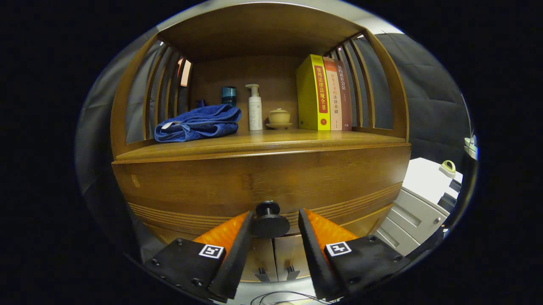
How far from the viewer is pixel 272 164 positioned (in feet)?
0.44

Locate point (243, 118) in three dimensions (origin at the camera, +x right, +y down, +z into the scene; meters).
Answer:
(-0.126, -0.179, 0.523)

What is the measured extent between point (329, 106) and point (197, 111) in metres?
0.37

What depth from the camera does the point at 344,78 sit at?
35.2cm

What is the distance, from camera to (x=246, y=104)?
50.6cm

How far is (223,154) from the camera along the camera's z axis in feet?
0.41

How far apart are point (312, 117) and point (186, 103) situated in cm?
49.3

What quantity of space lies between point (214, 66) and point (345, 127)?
60.5cm

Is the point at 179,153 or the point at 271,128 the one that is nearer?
the point at 179,153

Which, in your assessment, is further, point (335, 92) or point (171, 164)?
point (335, 92)

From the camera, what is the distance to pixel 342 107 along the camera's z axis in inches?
15.23

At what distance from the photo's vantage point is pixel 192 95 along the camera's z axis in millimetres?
460

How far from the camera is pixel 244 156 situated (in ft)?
0.41

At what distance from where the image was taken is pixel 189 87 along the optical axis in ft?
1.43

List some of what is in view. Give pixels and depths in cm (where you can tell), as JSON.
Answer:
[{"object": "white pump bottle", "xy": [254, 108], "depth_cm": 48.1}, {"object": "saucer", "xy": [279, 126]}, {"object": "folded blue towel", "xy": [197, 123]}, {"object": "desk", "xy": [263, 142]}, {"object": "dark round knob", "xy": [269, 219]}]

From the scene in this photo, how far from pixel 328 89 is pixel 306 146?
0.35 meters

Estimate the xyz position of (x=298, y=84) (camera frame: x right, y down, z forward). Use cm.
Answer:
(9.3, -33.7, 47.3)

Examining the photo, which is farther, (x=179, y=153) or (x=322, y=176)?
(x=322, y=176)
